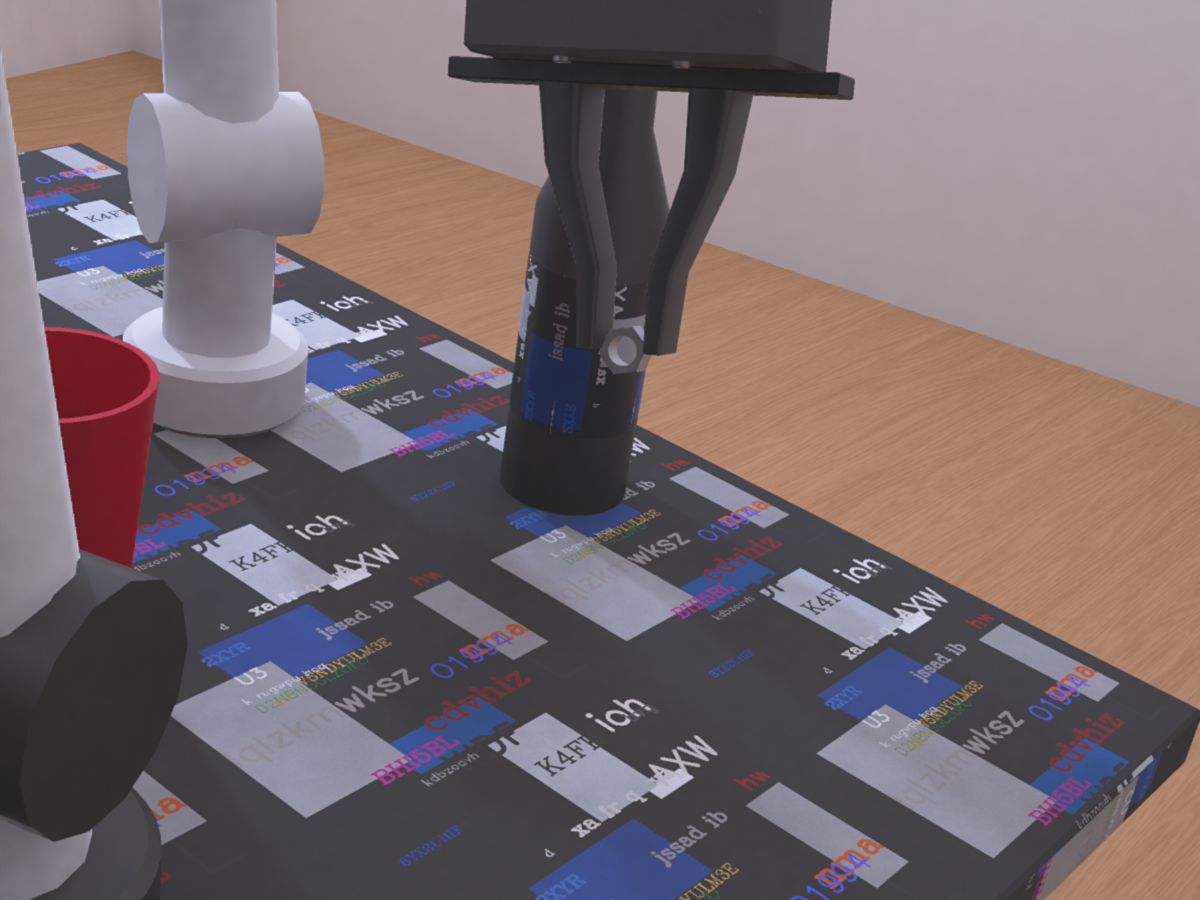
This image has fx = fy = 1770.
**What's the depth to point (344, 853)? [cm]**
59.2 cm

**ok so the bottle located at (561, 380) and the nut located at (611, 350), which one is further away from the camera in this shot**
the bottle

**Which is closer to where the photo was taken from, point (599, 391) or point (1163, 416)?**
point (599, 391)

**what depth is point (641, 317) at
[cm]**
77.9 cm

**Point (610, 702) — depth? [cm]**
68.9 cm

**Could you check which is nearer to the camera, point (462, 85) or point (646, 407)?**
point (646, 407)

